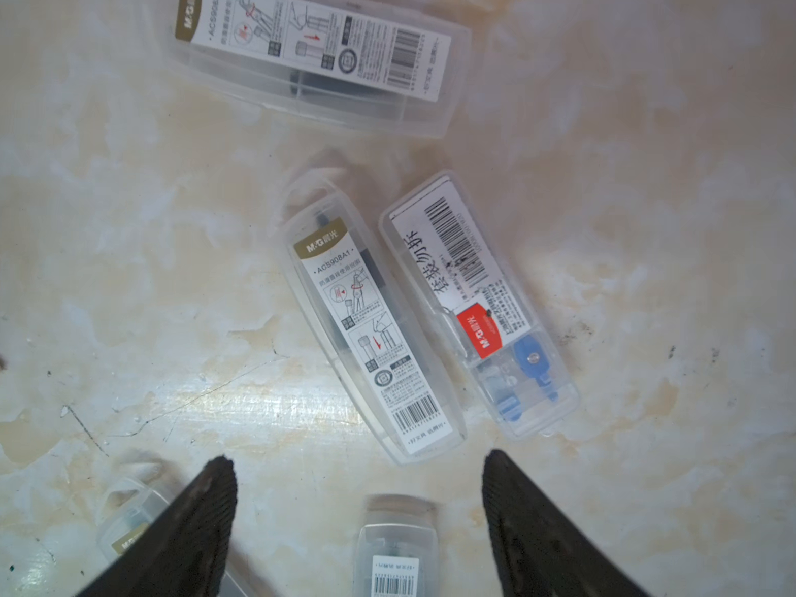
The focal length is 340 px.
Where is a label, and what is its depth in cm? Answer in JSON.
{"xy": [332, 259], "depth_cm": 15.7}
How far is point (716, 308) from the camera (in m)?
0.176
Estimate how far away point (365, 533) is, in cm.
18.6
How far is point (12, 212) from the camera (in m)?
0.173
